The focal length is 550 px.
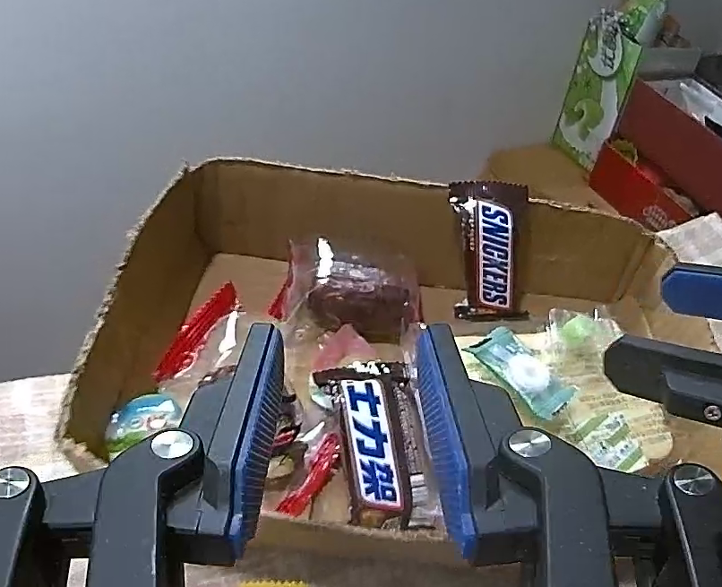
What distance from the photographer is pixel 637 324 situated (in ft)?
0.930

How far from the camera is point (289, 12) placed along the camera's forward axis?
0.555m

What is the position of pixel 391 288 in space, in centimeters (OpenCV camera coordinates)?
(1.5, -0.2, 26.2)

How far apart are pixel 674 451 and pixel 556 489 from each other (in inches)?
7.25

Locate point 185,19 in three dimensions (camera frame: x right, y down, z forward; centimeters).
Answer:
(-18.8, -28.5, 51.1)

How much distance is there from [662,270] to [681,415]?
16.2 cm

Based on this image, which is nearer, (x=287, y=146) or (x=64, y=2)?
(x=64, y=2)

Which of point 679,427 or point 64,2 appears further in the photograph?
point 64,2

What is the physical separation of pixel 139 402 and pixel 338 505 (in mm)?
91

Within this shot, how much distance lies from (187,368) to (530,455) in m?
0.154

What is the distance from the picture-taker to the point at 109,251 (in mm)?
683

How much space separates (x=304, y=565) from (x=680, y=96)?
2.825 feet

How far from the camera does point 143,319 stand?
22.7 cm

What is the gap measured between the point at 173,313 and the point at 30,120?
42.1cm

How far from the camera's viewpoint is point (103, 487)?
71 mm

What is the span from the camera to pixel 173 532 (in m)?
0.071

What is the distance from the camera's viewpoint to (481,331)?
0.289 m

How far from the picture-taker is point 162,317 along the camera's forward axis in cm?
24.7

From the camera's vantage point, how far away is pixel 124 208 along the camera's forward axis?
646 millimetres

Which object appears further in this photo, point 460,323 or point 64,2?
point 64,2

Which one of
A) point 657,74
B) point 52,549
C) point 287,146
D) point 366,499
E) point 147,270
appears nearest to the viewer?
point 52,549

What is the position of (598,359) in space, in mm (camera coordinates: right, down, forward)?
(108, 33, 236)

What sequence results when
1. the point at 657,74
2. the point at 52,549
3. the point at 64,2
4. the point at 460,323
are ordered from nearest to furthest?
the point at 52,549 < the point at 460,323 < the point at 64,2 < the point at 657,74
